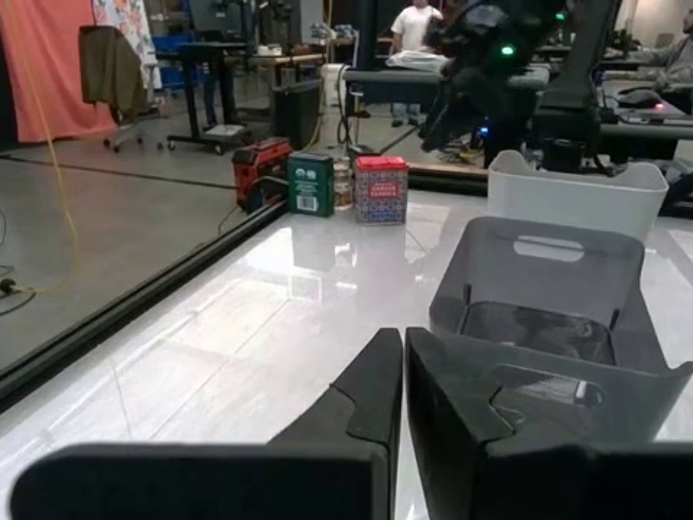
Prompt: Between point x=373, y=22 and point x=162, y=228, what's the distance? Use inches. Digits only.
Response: 75.8

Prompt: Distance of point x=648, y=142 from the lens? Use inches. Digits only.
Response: 38.4

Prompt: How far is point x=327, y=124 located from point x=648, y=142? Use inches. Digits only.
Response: 114.9

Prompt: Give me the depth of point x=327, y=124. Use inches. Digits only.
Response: 144.4

